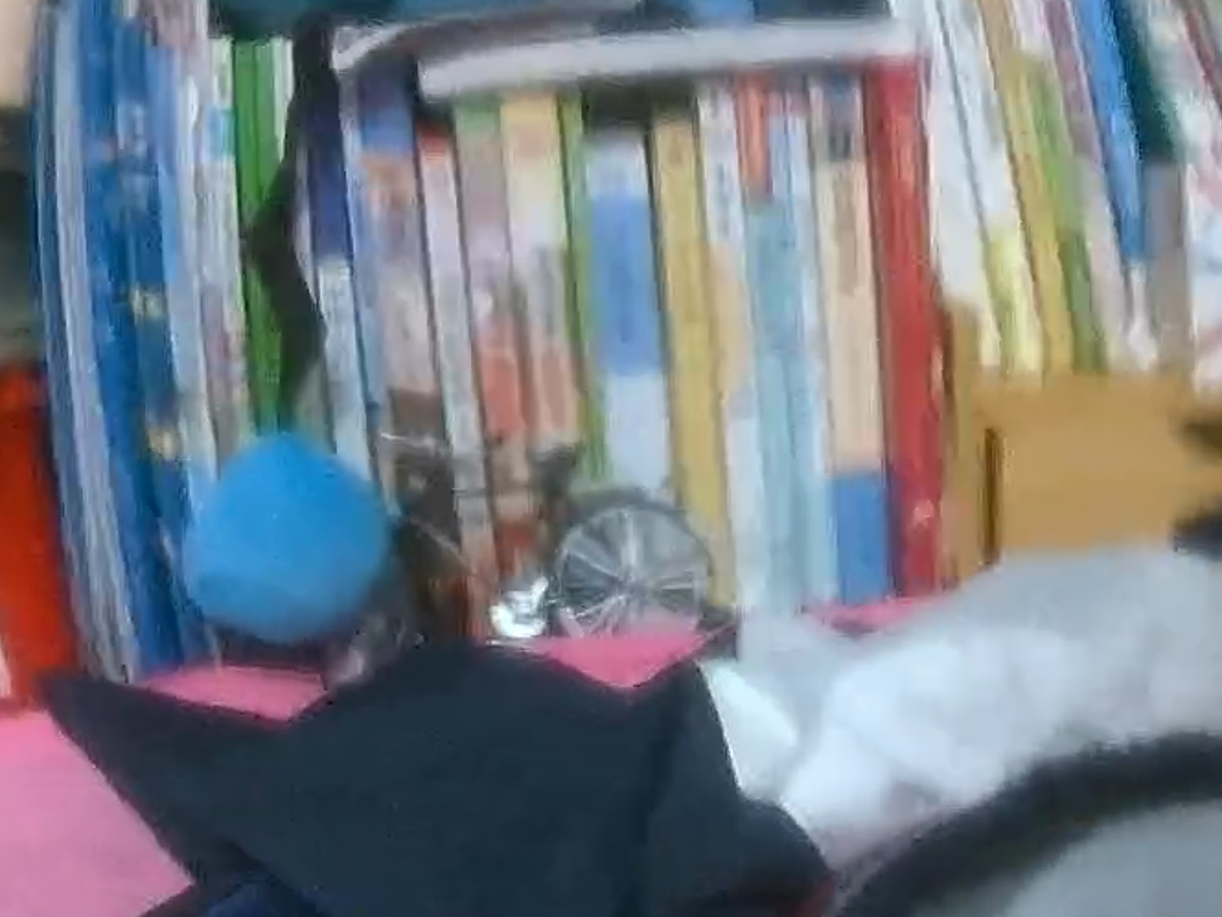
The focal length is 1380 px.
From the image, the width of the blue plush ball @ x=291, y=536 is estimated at 7 centimeters.
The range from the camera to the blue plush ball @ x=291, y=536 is 47 centimeters.
